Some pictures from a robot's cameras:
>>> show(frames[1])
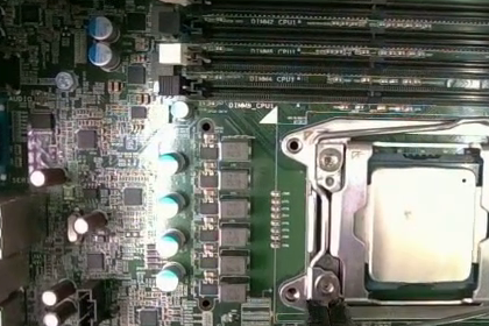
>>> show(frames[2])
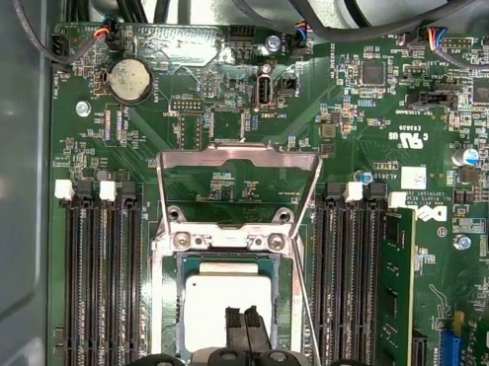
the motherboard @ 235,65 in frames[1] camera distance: 0.168 m
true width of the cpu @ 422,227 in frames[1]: 0.041 m
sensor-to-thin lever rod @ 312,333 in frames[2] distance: 0.201 m
